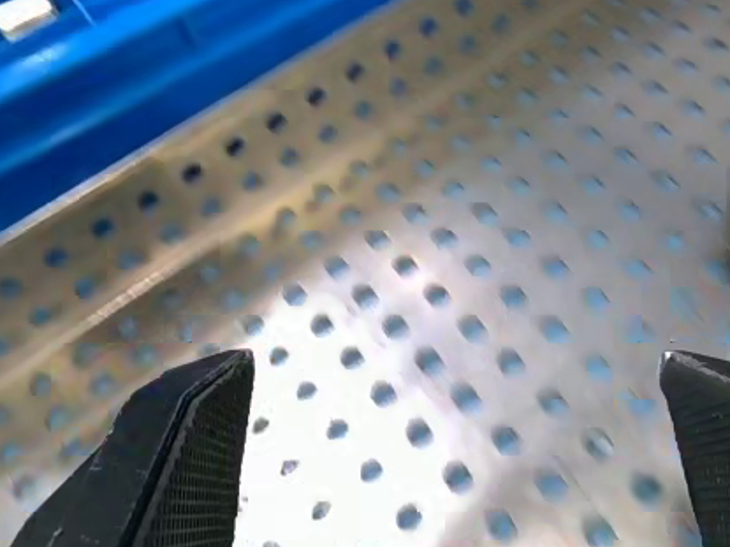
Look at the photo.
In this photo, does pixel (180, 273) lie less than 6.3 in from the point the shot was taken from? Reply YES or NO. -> NO.
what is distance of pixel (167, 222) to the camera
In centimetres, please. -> Somewhere near 20.3 cm.
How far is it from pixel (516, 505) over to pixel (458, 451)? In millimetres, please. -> About 18 mm, straight-line.
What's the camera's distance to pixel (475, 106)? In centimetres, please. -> Pixel (475, 106) sits about 22.2 cm away.
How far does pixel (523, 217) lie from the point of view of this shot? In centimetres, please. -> 19.5 cm, roughly.
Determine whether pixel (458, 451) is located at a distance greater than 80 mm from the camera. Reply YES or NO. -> YES.
